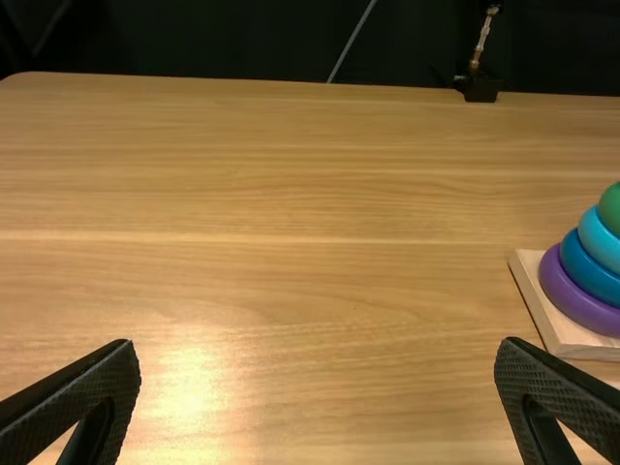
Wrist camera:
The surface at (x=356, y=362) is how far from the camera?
It's about 0.234 m away.

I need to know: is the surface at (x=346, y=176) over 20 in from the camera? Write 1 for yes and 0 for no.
0

